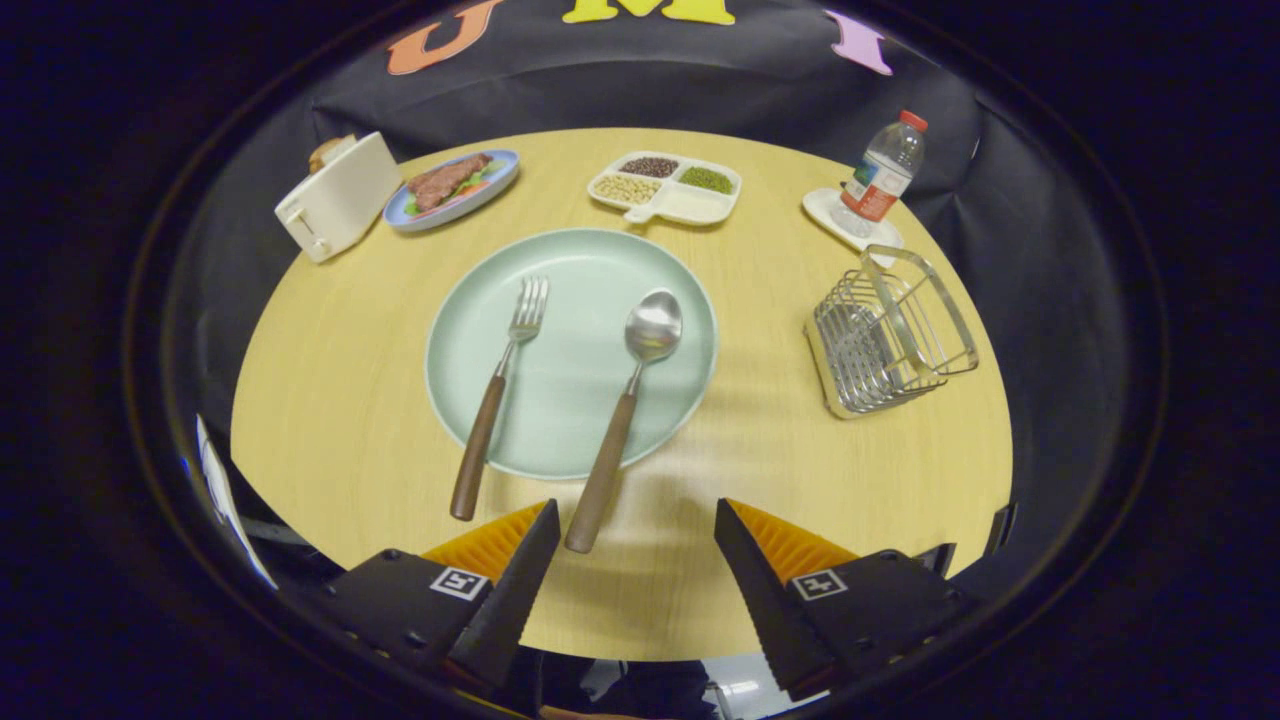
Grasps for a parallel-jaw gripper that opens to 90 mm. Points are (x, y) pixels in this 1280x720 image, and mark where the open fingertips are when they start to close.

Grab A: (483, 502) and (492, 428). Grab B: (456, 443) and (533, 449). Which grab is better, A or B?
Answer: B

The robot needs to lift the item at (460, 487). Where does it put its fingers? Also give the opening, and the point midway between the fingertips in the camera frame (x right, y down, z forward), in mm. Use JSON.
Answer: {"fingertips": [[458, 435], [534, 445]], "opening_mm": 53, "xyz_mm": [-93, 51, 173]}

